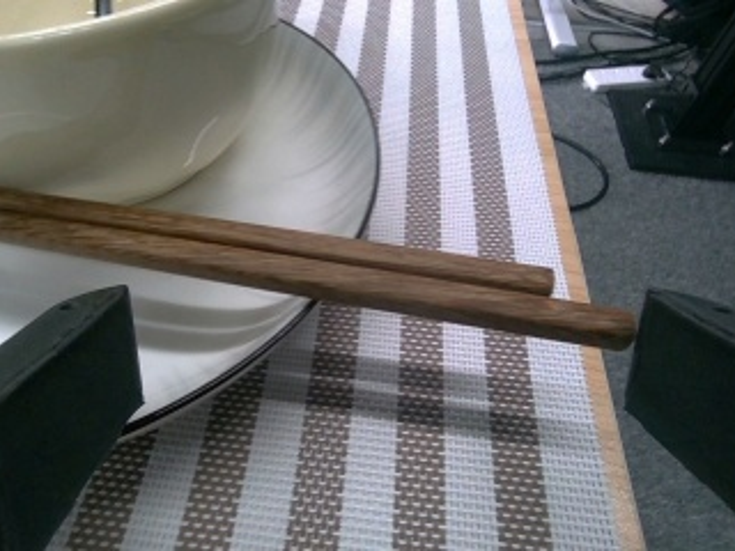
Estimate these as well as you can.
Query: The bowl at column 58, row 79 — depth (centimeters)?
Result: ~8.7 cm
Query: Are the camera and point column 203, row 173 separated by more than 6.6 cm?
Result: yes
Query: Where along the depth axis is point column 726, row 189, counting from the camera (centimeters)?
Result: ~107.3 cm
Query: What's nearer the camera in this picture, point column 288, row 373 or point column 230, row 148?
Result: point column 288, row 373
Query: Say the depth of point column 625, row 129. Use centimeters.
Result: ~114.7 cm
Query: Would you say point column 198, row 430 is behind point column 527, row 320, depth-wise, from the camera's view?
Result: yes
